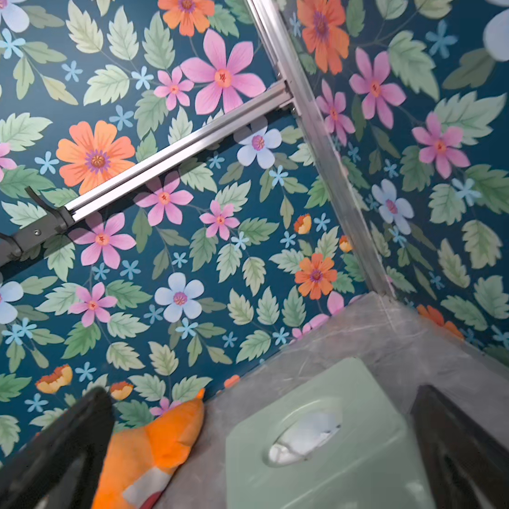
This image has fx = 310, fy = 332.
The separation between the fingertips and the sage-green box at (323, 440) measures 9.3 inches.
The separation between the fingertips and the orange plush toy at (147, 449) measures 17.0 inches.
